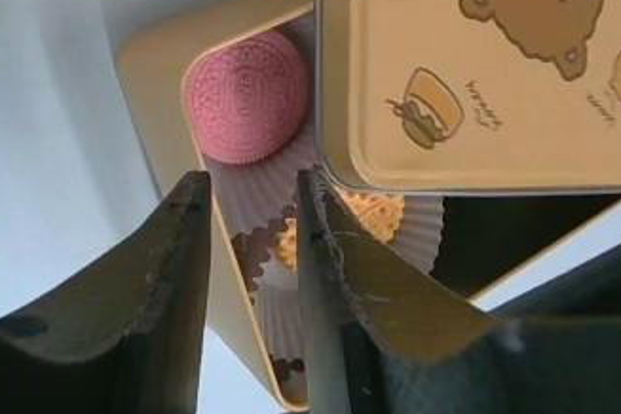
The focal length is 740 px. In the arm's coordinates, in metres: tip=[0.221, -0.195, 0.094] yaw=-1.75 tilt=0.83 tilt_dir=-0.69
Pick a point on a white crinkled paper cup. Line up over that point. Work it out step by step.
White crinkled paper cup: pixel (272, 196)
Where the gripper would land: (161, 137)
Gap right in the image ~ 0.041 m
Gap up in the image ~ -0.026 m
Image right, in the arm's axes = (cos(yaw), sin(yaw)) = (cos(-1.75), sin(-1.75)) = (-0.178, -0.984)
Image up, in the arm's axes = (-sin(yaw), cos(yaw)) = (0.984, -0.178)
Move = gap right * image right + gap up * image up = 0.041 * (-0.178, -0.984) + (-0.026) * (0.984, -0.178) = (-0.033, -0.036) m
Target = tip + move = (0.221, -0.195) + (-0.033, -0.036) = (0.188, -0.231) m
Length of the move = sqrt((-0.033)**2 + (-0.036)**2) = 0.049 m
Already lined up (within 0.02 m)? 0.049 >= 0.02, so no
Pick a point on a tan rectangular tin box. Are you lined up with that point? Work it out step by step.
Tan rectangular tin box: pixel (154, 95)
Where the gripper would land: (161, 137)
Gap right in the image ~ 0.001 m
Gap up in the image ~ 0.009 m
Image right, in the arm's axes = (cos(yaw), sin(yaw)) = (cos(-1.75), sin(-1.75)) = (-0.178, -0.984)
Image up, in the arm's axes = (-sin(yaw), cos(yaw)) = (0.984, -0.178)
Move = gap right * image right + gap up * image up = 0.001 * (-0.178, -0.984) + 0.009 * (0.984, -0.178) = (0.009, -0.003) m
Target = tip + move = (0.221, -0.195) + (0.009, -0.003) = (0.230, -0.198) m
Length of the move = sqrt(0.009**2 + (-0.003)**2) = 0.009 m
Lined up (within 0.02 m)? 0.009 < 0.02, so yes
